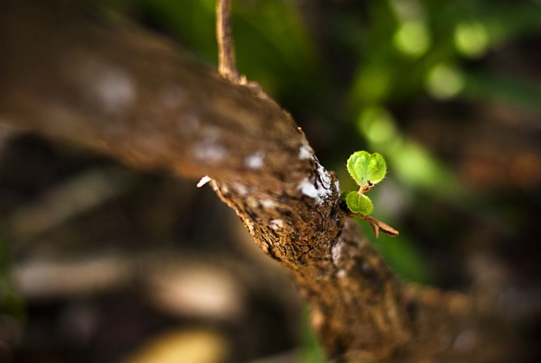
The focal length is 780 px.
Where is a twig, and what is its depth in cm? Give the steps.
Position in the image: (378, 225)
Endpoints: (352, 212), (397, 235)
Span in pixels = sqrt((397 - 352)**2 + (235 - 212)**2) = 51 px
Actual span ~ 1.5 cm
Distance from the camera = focal length * actual span / span in pixels = 780 * 1.5 / 51 = 22.9 cm
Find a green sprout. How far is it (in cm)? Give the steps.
Position in the image: (365, 181)
Endpoints: (361, 151), (376, 236)
Span in pixels = sqrt((376 - 361)**2 + (236 - 151)**2) = 86 px
Actual span ~ 2.5 cm
Distance from the camera = focal length * actual span / span in pixels = 780 * 2.5 / 86 = 22.7 cm
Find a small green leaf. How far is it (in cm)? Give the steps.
Position in the image: (366, 167)
Endpoints: (347, 163), (386, 171)
Span in pixels = sqrt((386 - 347)**2 + (171 - 163)**2) = 40 px
Actual span ~ 1.1 cm
Distance from the camera = focal length * actual span / span in pixels = 780 * 1.1 / 40 = 21.5 cm
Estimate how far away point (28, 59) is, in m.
0.164
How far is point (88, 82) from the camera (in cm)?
17.0
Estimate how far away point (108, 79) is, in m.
0.172
